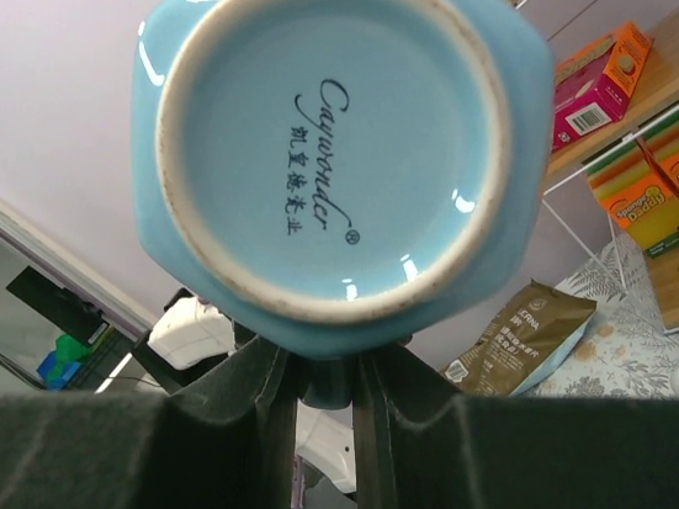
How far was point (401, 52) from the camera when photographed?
63 millimetres

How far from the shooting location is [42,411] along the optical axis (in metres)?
0.033

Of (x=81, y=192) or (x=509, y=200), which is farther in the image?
(x=81, y=192)

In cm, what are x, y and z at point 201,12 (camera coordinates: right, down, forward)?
(-1.8, -3.2, 6.3)

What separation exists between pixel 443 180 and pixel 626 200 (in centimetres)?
65.1

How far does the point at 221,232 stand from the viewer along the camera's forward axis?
0.066m

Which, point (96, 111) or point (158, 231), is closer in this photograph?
point (158, 231)

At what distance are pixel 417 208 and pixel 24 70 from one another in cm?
89.9

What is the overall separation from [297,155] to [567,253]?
33.20 inches

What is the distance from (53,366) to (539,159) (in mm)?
3205

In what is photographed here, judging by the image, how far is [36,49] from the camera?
735mm

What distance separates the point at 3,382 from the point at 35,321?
417 mm

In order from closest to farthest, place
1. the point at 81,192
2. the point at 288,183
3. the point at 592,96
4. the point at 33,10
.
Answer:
1. the point at 288,183
2. the point at 592,96
3. the point at 33,10
4. the point at 81,192

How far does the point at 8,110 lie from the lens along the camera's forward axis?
0.774m

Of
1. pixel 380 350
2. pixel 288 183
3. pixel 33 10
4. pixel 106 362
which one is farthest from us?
pixel 106 362

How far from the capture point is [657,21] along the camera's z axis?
586 mm

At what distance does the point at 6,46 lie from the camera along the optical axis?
736 millimetres

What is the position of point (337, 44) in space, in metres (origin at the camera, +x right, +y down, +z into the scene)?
(0.000, -0.027, 0.062)

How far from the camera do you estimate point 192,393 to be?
0.251ft

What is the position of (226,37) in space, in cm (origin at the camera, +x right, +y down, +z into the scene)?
(-1.4, -2.8, 6.1)

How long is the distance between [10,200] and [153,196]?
95.0 cm

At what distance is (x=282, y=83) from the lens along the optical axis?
63 millimetres

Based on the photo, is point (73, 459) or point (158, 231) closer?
point (73, 459)
